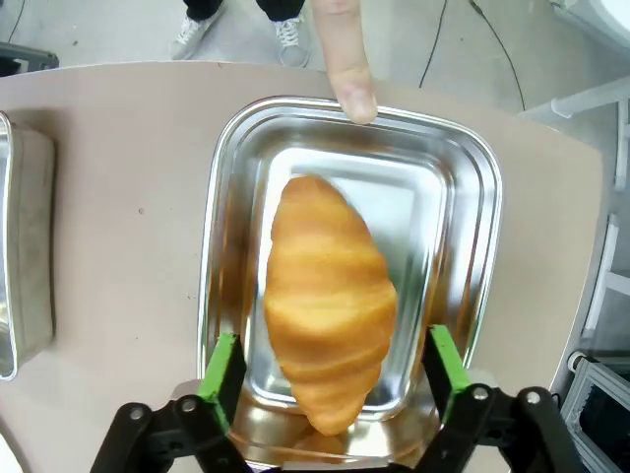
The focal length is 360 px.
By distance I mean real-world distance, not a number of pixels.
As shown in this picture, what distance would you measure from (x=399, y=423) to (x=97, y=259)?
0.737 feet

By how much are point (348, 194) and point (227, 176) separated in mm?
74

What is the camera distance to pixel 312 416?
0.173 metres

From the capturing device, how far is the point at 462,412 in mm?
88

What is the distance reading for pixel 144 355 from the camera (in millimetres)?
219

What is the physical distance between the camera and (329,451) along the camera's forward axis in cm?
17.9

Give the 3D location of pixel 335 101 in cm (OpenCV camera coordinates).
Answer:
(0.8, -6.0, 14.2)

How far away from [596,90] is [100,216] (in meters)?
0.754

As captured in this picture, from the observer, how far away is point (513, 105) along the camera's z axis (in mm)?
1005

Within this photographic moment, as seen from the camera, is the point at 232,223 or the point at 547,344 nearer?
the point at 232,223

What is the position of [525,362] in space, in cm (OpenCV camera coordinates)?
(14.7, 8.3, 21.0)

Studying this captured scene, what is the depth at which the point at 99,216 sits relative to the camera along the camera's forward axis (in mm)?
206

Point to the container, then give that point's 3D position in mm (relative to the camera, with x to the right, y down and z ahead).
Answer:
(471, 197), at (76, -23, 162)

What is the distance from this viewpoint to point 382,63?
3.336 feet

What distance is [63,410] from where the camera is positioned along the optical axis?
0.232 meters

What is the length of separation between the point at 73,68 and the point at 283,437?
0.938ft

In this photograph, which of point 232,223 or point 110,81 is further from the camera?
point 110,81

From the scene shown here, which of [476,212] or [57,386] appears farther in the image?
[57,386]

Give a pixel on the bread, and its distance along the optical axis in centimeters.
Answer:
(331, 305), 15.4 centimeters
